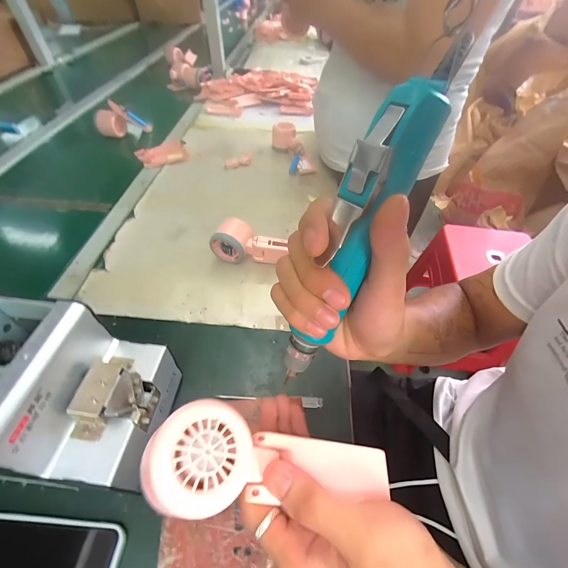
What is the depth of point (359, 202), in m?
0.159
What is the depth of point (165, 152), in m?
0.693
